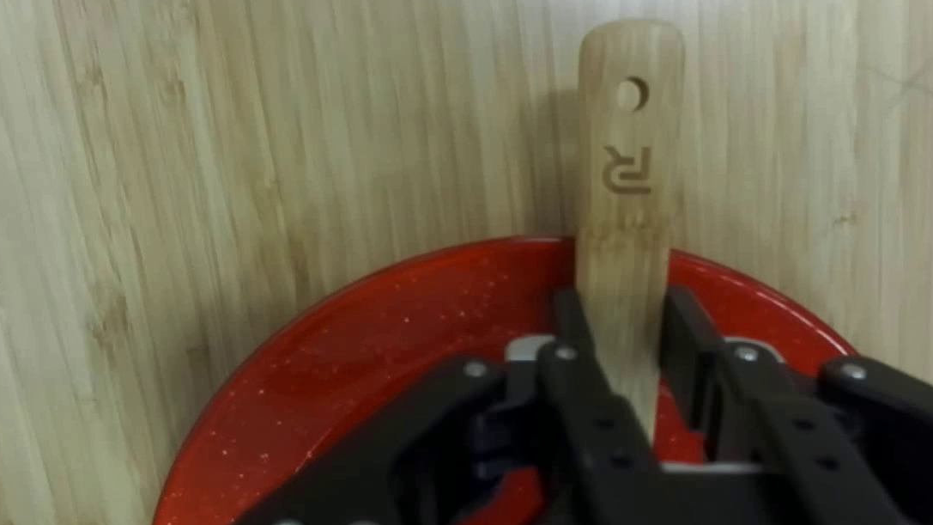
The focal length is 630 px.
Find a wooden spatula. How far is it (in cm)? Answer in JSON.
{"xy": [631, 51], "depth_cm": 14.2}
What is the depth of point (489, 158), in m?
0.199
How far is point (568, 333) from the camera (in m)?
0.138
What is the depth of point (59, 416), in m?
0.214
